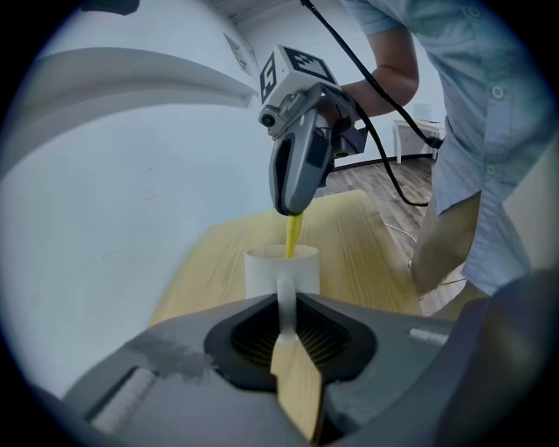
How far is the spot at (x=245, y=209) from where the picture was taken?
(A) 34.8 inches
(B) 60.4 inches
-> A
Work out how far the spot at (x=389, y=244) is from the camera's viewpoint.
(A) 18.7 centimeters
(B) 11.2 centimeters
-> A
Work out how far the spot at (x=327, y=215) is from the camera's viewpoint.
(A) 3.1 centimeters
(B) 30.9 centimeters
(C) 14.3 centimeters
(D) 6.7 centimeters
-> B
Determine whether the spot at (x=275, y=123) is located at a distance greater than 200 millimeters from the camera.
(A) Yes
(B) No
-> B
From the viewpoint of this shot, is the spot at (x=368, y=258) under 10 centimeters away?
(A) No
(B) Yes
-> A
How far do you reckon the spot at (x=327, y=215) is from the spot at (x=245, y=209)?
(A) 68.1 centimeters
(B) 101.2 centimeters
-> A
